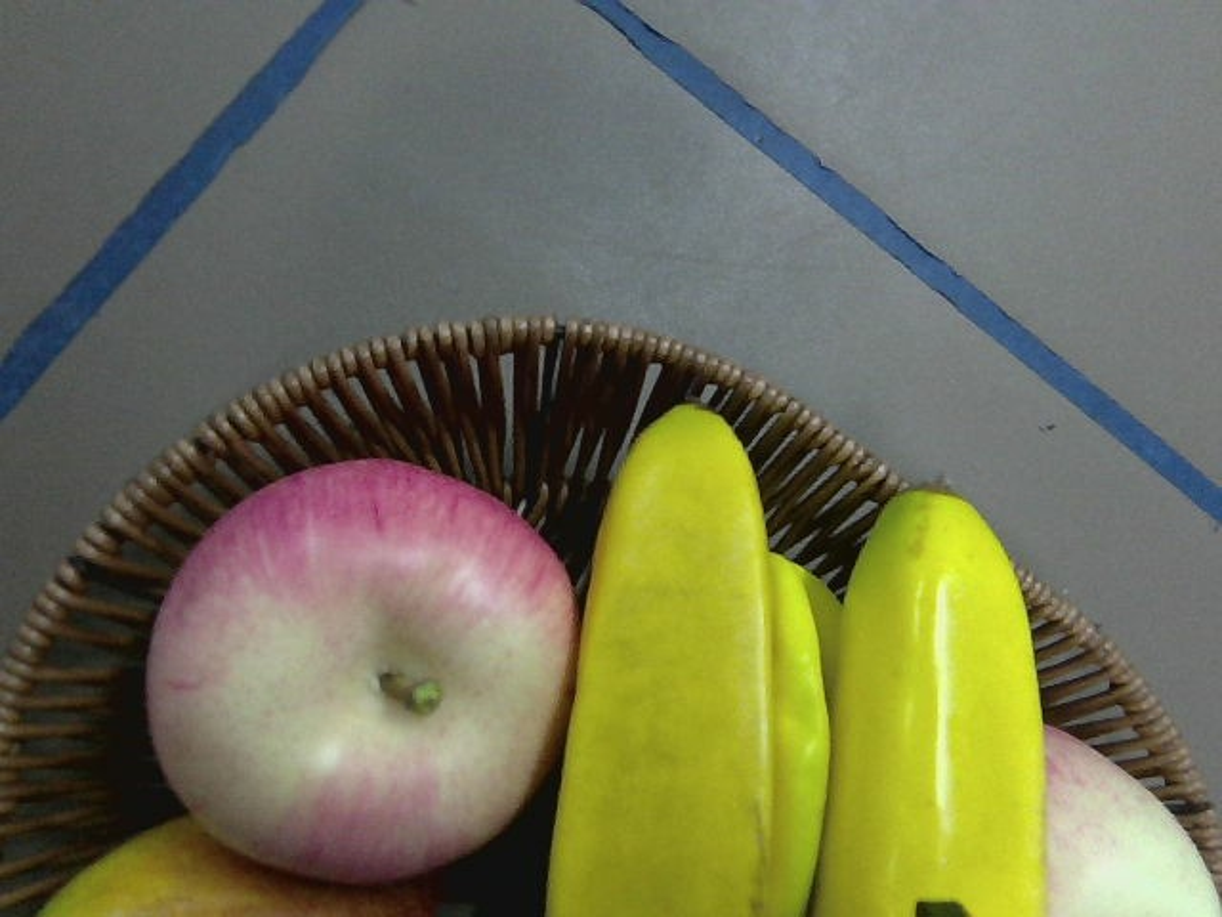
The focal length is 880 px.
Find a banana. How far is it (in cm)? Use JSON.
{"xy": [936, 784], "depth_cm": 15.2}
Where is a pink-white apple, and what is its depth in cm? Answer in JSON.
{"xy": [363, 650], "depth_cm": 15.3}
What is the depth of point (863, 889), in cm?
14.8
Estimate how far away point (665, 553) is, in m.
0.163
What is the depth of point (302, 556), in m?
0.152
